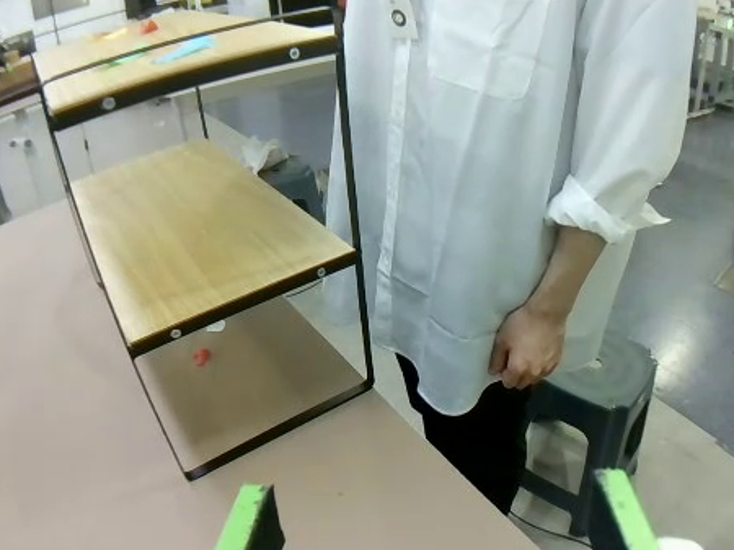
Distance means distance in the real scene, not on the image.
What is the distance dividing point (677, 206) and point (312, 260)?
8.727 ft

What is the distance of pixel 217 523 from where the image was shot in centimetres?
46.1

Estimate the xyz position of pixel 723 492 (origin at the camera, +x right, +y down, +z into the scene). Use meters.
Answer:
(0.940, 0.564, 1.281)

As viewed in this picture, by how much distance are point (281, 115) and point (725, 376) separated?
3466mm

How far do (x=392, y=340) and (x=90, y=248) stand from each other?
0.415 meters

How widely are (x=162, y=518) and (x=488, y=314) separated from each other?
415mm

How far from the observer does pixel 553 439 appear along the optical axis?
1.410 meters

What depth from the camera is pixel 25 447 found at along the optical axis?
541 millimetres

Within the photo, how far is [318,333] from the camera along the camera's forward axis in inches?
26.40

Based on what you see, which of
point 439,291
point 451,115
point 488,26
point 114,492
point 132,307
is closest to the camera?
point 132,307

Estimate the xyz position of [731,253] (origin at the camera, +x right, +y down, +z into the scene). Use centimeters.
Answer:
(158.0, -11.8, 222.5)

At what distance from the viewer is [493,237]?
0.622m

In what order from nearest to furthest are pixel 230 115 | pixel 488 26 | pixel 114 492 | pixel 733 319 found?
pixel 114 492
pixel 488 26
pixel 733 319
pixel 230 115

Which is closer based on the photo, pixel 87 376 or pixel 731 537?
pixel 87 376

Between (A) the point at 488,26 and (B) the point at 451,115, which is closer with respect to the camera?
(A) the point at 488,26

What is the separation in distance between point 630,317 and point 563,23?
1662mm

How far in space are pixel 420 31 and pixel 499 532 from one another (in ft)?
1.643

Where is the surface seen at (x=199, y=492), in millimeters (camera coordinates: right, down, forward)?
(-153, 192, 490)

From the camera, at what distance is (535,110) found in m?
0.549

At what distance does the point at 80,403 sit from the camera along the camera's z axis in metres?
0.593

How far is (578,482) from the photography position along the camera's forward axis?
129.7 cm

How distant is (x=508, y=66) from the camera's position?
54.2cm

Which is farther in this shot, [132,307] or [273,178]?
[273,178]
